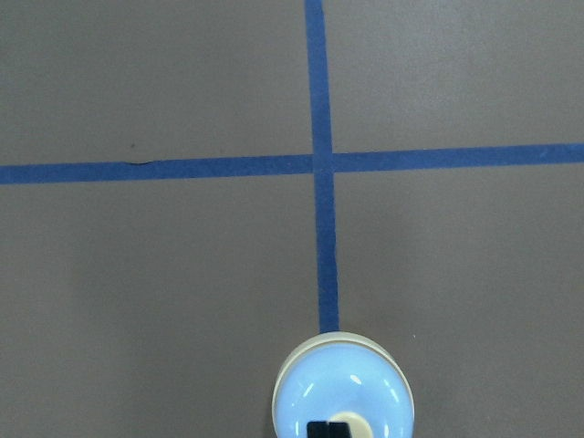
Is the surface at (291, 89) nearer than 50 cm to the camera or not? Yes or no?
yes
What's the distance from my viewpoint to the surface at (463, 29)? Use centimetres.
21.2 cm
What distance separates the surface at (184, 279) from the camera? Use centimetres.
20.9 cm
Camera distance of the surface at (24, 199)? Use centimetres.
21.7 cm
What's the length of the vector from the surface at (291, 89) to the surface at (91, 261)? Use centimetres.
13.3 cm
